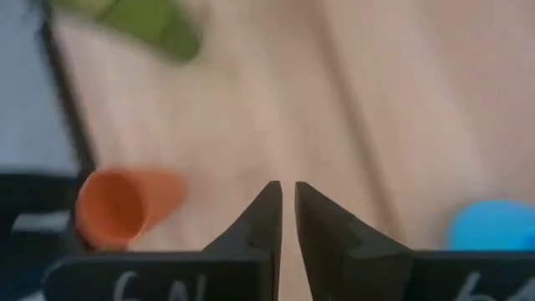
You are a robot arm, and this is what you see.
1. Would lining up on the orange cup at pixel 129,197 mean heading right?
nope
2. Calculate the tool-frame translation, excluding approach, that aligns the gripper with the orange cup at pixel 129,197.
16.9 centimetres left; 10.4 centimetres down
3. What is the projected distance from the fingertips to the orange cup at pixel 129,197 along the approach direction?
around 17.5 centimetres
